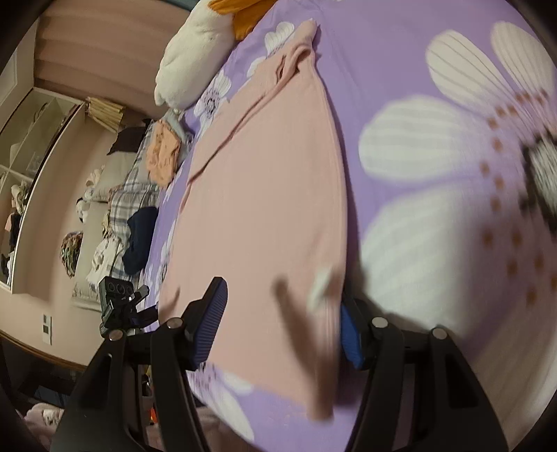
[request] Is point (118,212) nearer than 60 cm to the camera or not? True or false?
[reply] false
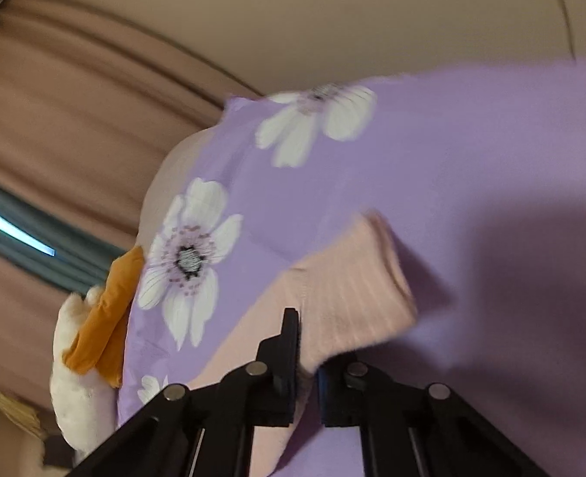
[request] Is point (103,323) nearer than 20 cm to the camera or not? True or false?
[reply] false
